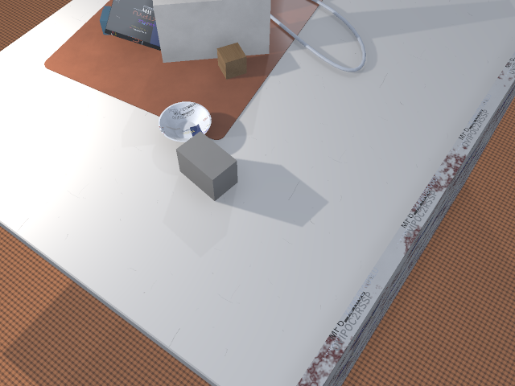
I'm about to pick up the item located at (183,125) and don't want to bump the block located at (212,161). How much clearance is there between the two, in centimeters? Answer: 1.0 cm.
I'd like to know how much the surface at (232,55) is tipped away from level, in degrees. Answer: 1 deg.
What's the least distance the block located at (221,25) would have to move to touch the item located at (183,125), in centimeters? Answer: 12.2 cm.
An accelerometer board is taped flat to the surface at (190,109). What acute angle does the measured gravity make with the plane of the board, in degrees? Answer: 46 deg.
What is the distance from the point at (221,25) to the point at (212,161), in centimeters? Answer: 27.4 cm.
